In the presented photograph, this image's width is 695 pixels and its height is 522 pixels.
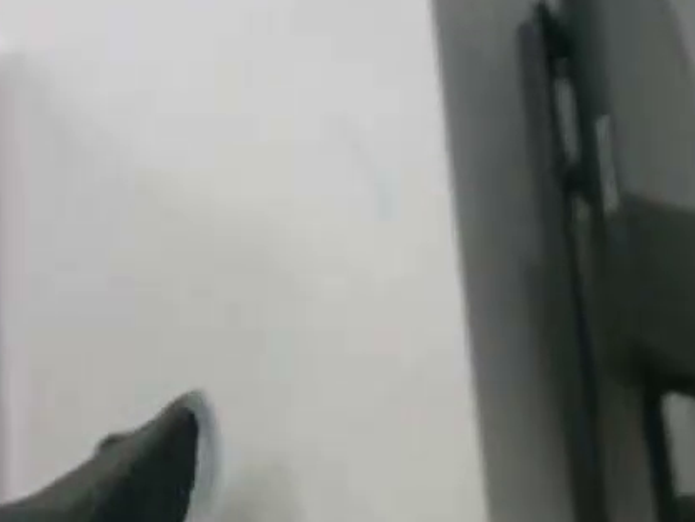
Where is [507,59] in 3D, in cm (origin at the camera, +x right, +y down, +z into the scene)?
(25.7, -23.9, 127.2)

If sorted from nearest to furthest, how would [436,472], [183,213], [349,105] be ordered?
[436,472] → [349,105] → [183,213]

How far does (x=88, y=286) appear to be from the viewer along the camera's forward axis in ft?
4.518

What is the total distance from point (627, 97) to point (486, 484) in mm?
407

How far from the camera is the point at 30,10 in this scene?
5.047ft

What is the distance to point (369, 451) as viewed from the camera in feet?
3.470

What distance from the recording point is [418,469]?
1.016 meters

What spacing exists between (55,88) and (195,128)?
33.1 cm

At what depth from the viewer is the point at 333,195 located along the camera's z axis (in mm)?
1136

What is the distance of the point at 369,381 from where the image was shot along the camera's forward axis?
1.070m

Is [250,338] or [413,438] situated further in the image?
[250,338]

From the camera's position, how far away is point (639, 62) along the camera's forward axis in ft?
3.625

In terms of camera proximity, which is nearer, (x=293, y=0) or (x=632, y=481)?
(x=293, y=0)

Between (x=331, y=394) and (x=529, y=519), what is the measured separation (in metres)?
0.295

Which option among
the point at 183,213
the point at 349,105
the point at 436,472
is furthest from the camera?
the point at 183,213

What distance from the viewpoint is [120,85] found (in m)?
1.392

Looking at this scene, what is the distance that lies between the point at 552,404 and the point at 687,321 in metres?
0.241

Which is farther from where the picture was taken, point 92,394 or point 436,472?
point 92,394

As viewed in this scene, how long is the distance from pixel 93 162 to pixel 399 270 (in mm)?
603

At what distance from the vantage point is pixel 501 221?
1.140 meters

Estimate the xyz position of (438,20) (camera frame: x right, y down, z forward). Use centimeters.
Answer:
(12.5, -24.2, 109.7)

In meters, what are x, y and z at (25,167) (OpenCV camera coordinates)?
(-0.550, -0.119, 1.494)

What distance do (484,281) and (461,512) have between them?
0.234 meters
